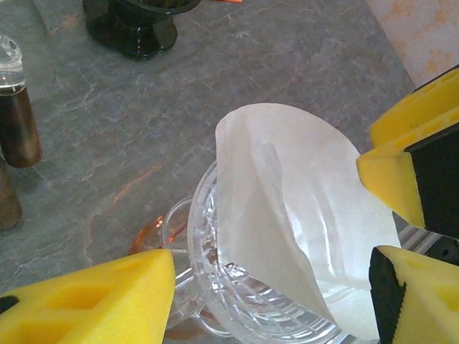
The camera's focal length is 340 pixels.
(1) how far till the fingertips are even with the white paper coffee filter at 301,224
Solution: 57 millimetres
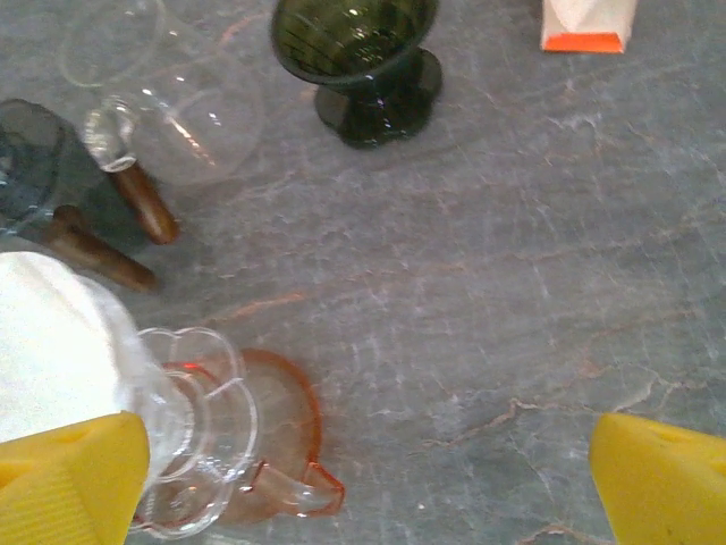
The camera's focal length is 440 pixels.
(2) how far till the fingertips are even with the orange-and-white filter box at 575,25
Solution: 280 millimetres
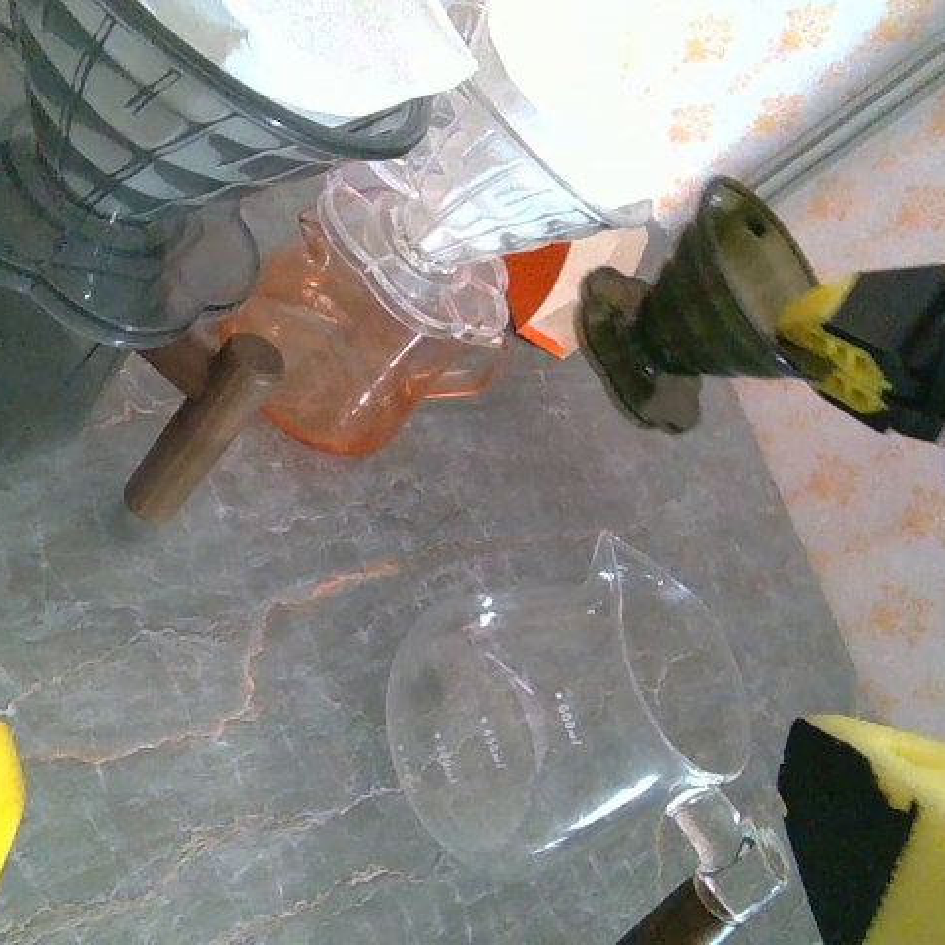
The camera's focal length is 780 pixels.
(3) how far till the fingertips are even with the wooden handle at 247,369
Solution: 141 millimetres
